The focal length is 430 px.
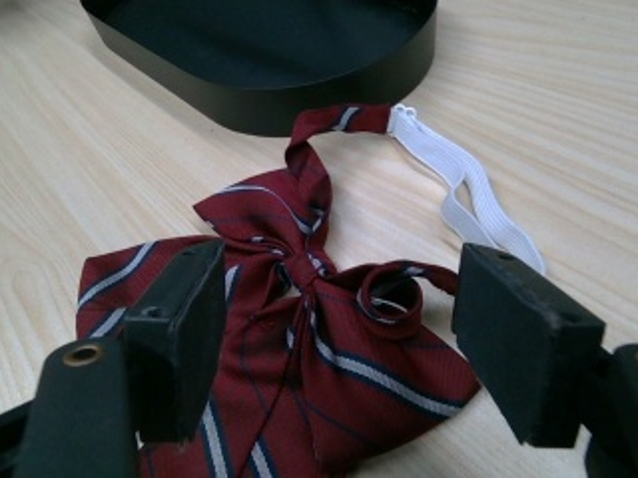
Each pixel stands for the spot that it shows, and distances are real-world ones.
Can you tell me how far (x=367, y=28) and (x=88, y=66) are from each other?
0.205 metres

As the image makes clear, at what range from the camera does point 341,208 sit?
19.1 cm

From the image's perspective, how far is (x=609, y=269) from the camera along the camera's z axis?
15.6 cm

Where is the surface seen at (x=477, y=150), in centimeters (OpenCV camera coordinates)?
(7.2, -4.0, 20.0)

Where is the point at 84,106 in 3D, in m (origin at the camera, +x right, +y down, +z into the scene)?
(-0.155, -0.088, 0.277)

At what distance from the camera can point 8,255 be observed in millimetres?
204

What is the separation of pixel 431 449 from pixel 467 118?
15.3 cm

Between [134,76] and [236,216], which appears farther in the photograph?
[134,76]

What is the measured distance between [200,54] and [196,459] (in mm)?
254

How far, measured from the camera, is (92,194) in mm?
222

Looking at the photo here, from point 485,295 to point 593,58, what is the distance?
0.672 feet

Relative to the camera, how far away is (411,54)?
0.215 metres

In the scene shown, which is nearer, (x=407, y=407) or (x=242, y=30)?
(x=407, y=407)

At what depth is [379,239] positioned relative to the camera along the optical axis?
0.178 metres

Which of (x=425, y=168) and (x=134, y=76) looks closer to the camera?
(x=425, y=168)

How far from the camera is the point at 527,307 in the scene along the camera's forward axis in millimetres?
73

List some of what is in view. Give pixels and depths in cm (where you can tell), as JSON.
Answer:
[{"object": "dark red striped bow tie", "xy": [316, 329]}, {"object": "white elastic strap", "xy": [463, 188], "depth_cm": 18.8}]

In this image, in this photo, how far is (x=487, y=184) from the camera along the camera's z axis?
0.183m
